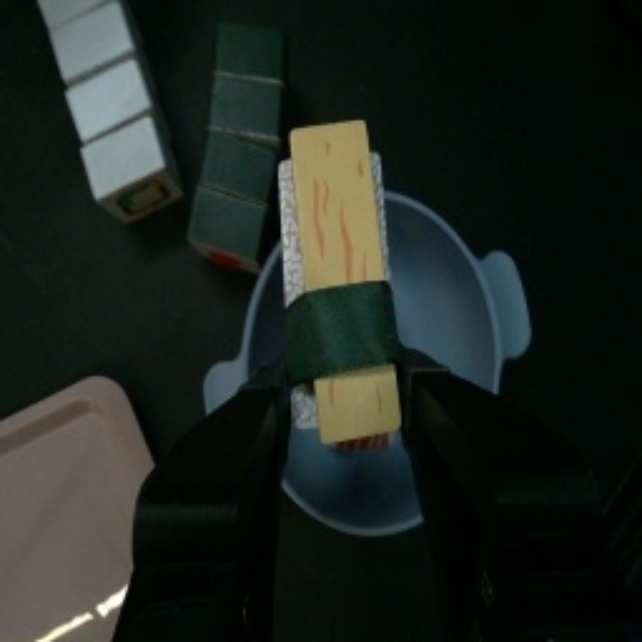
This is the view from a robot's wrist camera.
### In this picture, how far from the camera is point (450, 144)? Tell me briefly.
24.9 centimeters or so.

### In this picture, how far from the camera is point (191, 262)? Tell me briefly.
22.8 centimeters or so.

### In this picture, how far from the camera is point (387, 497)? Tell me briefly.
19.8 centimeters or so.

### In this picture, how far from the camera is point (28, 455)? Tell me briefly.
21.4 centimeters or so.

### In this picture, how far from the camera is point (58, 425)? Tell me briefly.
21.6 centimeters or so.

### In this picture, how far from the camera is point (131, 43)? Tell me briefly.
19.3 centimeters or so.

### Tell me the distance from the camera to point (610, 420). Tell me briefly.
Around 24.8 centimeters.

